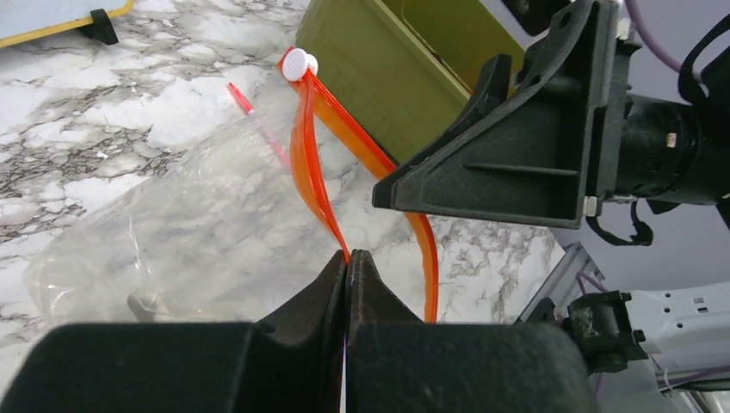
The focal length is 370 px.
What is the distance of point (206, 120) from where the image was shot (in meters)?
0.410

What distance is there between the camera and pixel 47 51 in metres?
0.348

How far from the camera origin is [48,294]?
0.886 ft

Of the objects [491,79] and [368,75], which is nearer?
[491,79]

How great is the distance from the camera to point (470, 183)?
0.165 meters

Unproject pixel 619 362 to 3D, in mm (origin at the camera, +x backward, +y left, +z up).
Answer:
(-435, -296, -179)

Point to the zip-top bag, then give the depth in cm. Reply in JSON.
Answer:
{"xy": [172, 216], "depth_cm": 34.4}

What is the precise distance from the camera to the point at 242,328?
0.034 metres

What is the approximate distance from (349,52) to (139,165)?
268 millimetres

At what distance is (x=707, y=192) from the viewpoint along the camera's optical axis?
205mm

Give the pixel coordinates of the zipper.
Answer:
[306, 147]

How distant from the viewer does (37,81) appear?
0.331 m

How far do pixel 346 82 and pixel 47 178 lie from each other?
33.2cm

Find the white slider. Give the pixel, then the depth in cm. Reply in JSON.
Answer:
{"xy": [295, 63], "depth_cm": 17.7}

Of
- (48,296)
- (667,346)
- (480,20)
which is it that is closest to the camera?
(48,296)

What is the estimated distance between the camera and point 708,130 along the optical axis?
7.55 inches

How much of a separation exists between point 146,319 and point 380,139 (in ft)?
1.159

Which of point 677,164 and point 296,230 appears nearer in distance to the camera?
point 677,164

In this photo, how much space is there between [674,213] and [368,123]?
559 mm

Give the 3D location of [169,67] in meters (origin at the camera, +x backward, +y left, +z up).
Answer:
(-0.414, 0.223, 0.161)
